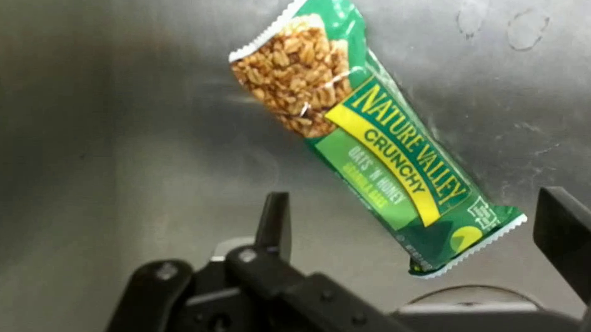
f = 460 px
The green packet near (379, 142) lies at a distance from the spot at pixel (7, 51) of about 11.9 centimeters.
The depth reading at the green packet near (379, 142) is 17.4 centimeters.
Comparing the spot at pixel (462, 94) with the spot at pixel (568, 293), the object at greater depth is the spot at pixel (568, 293).
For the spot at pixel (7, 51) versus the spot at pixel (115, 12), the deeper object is the spot at pixel (115, 12).
